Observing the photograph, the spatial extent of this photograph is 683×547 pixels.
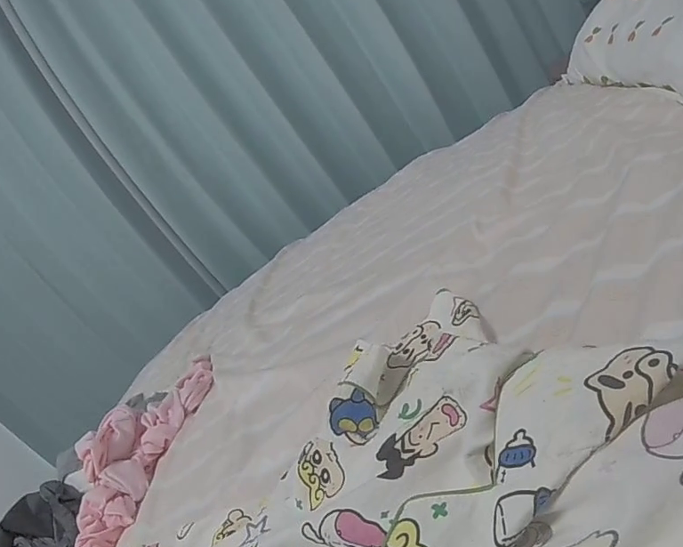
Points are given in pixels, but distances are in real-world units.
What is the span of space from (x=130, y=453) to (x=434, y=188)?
65.3cm

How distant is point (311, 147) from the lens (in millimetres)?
1558

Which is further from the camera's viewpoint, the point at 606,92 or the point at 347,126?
the point at 347,126

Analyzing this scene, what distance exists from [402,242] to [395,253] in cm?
2.9

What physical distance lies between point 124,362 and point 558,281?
2069 mm

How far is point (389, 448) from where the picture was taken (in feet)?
0.848

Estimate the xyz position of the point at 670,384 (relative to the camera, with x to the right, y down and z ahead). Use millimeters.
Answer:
(128, 39, 146)

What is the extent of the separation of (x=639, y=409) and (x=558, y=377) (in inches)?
1.64

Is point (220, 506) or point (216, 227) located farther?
point (216, 227)

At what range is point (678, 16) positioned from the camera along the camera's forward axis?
511 millimetres

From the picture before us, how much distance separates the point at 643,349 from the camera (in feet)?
0.536

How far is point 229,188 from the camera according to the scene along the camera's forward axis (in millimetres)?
1658

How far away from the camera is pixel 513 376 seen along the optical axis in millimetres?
208

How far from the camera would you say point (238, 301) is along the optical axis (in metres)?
1.243

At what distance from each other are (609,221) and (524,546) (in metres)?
0.281

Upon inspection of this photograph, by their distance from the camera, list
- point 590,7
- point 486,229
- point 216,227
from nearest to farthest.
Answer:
point 486,229
point 590,7
point 216,227

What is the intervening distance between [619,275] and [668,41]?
46.9 cm

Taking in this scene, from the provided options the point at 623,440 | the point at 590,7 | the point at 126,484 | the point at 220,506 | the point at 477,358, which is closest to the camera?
the point at 623,440

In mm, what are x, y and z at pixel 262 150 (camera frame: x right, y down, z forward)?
(-261, -390, 1592)

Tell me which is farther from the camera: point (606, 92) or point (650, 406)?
point (606, 92)

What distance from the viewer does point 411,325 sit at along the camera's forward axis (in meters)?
0.407

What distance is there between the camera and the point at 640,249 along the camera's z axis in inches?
10.76

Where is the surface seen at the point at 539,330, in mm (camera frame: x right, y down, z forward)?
(124, 33, 276)
